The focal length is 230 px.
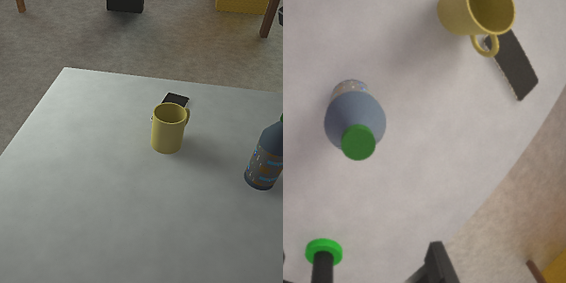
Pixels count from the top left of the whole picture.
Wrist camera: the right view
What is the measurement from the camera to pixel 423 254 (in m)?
0.559

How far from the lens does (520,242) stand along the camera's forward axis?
1.815 m

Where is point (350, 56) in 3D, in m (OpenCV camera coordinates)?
(-0.107, -0.135, 0.332)

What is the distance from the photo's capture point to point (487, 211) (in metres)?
1.484

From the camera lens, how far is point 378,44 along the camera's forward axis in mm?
339

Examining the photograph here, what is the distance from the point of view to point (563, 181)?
65.27 inches

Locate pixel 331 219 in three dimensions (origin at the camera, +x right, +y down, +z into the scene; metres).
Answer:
(-0.190, 0.163, 0.432)

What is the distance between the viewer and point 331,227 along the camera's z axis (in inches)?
17.28

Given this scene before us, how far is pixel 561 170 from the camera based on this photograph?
1.592m

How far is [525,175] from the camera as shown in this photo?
1.463 meters

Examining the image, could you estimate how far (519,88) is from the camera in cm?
44.3

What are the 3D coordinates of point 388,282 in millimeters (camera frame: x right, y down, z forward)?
(-83, 403, 573)
